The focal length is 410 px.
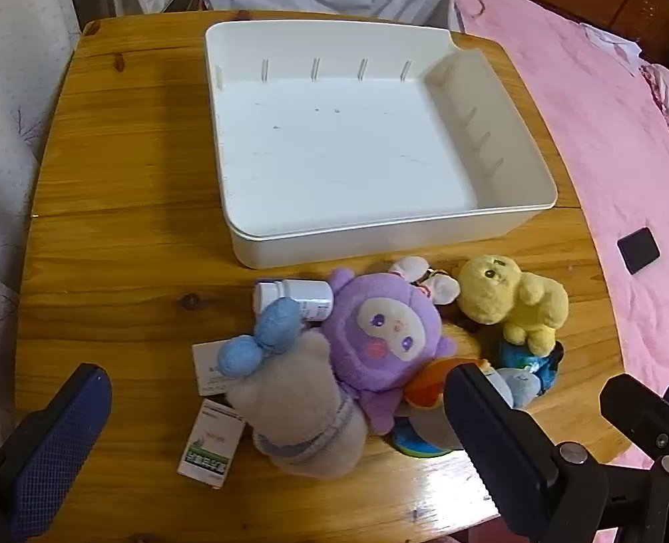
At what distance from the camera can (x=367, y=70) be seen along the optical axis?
1.424ft

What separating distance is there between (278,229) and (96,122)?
0.211 m

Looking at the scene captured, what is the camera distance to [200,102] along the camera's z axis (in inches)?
14.73

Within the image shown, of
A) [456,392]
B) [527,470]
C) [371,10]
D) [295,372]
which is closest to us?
[527,470]

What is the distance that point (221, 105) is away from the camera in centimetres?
37.7

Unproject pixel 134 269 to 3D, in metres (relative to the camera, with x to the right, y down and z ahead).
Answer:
(-0.156, -0.001, 0.294)

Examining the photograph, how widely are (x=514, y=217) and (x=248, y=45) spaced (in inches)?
11.90

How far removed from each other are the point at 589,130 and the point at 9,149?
1.028 meters

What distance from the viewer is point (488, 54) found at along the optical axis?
1.771 feet

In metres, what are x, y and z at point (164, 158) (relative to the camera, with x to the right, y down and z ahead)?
(-0.152, -0.103, 0.338)

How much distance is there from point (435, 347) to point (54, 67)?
1.764 feet

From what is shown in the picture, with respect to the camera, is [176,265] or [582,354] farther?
[582,354]

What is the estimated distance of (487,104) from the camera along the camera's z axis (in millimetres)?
398

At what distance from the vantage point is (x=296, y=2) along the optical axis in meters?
0.614

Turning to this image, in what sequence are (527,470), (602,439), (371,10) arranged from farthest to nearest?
(371,10) > (602,439) > (527,470)

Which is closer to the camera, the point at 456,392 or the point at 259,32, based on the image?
the point at 456,392

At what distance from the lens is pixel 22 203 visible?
0.364 m

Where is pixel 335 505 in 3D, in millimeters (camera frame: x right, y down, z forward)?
(7, 178, 276)

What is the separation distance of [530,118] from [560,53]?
56.6 cm

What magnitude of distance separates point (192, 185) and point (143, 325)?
13.1cm

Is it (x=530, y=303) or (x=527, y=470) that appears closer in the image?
(x=527, y=470)

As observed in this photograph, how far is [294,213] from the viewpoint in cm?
35.4

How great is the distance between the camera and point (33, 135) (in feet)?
1.316
